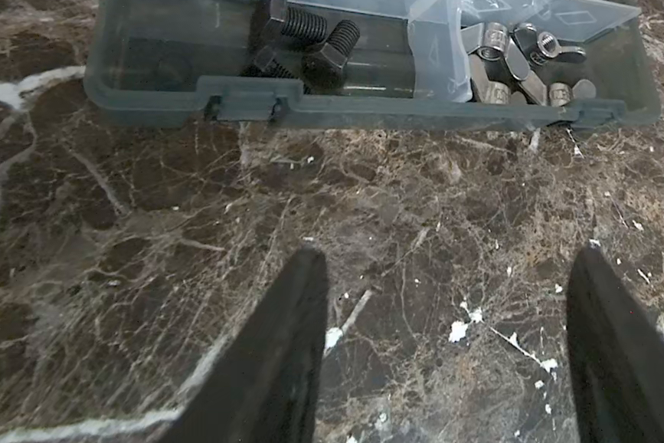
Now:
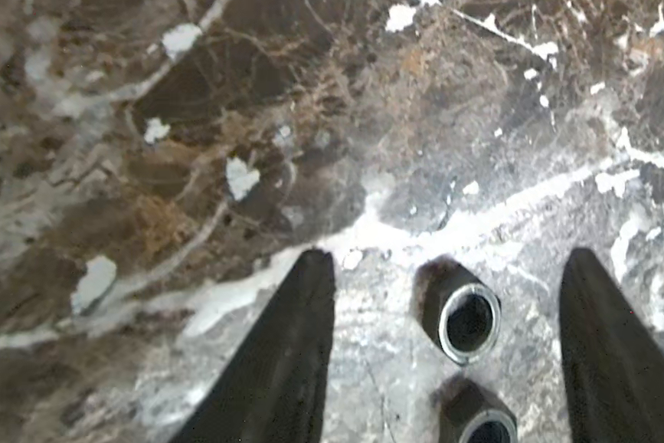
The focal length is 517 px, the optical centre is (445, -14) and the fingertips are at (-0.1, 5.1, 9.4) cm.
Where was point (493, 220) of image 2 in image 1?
out of view
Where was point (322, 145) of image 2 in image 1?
[404, 431]
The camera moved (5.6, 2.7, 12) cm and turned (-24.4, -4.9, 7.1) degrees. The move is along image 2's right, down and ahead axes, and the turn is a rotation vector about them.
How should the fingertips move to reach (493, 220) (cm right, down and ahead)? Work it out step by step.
Same point in image 1: out of view, so can't triangulate
Depth ≈ 17.1 cm
Right of the camera ≈ 1.6 cm
Down from the camera ≈ 7.2 cm
From the fingertips = (right, down, depth) - fingertips = (1.6, 7.2, 17.1) - (-0.1, 5.1, 9.4) = (1.7, 2.1, 7.7) cm
Would the fingertips close on that exact spot? no
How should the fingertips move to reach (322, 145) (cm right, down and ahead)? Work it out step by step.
Same point in image 1: (404, 431)
Lens distortion: small
With the camera's turn undone = (404, 431) rotated by (24.4, 4.9, -7.1) degrees = (485, 137)
Parallax in x = 485 - 322 = 163 px
Pixels from centre = 485 - 445 = 40 px
Depth = (focal length × move right - pixels from centre × move ahead) / parallax = (517 × 5.6 - 40 × 12) / 163 = (2895.2 - 480) / 163 = 2415.2 / 163 = 14.8 cm
Right of the camera ≈ -3.5 cm
Down from the camera ≈ 4.2 cm
From the fingertips = (right, down, depth) - fingertips = (-3.5, 4.2, 14.8) - (-0.1, 5.1, 9.4) = (-3.4, -0.9, 5.4) cm
Would the fingertips close on that exact spot? no
